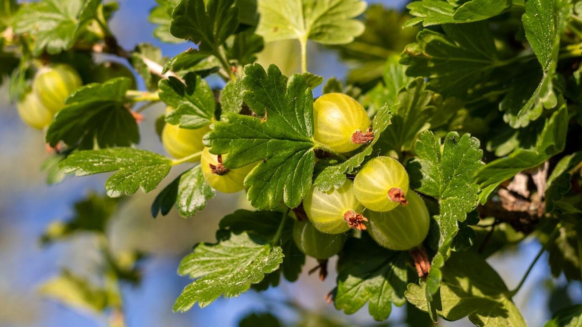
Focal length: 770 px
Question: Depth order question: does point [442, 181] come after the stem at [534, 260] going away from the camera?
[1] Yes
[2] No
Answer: 2

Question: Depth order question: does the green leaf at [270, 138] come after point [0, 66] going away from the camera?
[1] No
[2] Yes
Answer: 1

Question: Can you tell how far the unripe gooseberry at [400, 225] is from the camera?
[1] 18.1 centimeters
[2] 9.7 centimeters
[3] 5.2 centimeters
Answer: 1

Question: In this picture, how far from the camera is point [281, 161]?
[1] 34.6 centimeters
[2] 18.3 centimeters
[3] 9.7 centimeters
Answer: 2

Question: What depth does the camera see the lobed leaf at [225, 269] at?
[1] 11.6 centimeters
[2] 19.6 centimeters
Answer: 2

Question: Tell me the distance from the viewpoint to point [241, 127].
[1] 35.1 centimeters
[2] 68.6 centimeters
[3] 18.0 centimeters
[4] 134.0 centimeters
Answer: 3

